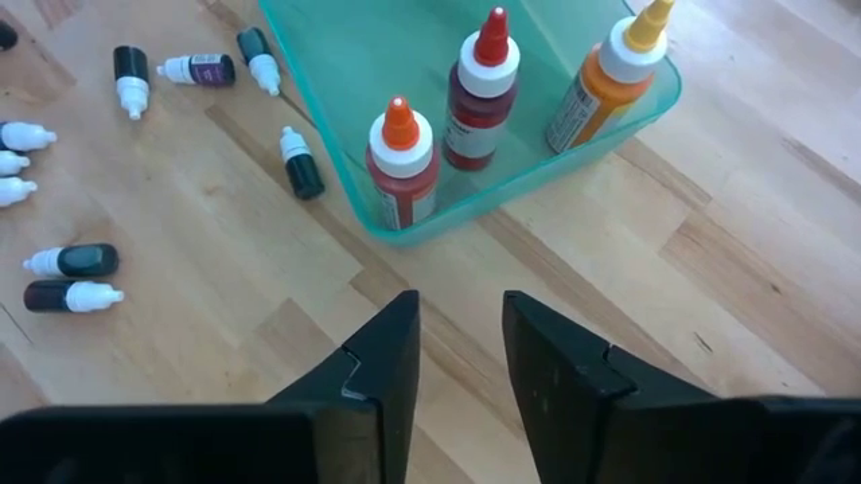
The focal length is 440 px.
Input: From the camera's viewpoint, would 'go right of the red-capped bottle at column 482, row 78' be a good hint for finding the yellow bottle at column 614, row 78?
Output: yes
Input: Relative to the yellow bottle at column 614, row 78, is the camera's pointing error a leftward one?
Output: yes
